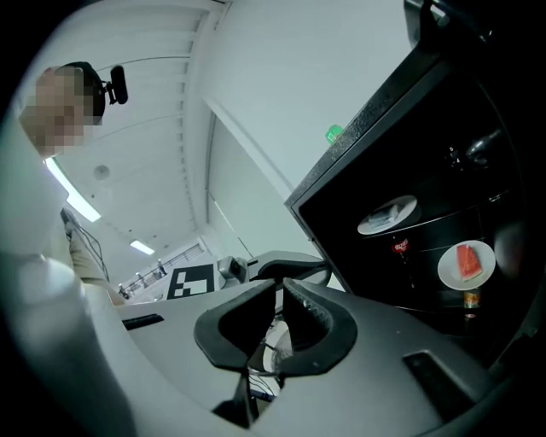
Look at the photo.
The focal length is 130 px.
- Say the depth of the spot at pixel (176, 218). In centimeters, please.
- Approx. 295.0cm.
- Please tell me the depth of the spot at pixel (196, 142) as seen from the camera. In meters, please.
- Approx. 1.510m.
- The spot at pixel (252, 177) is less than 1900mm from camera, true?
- Yes.
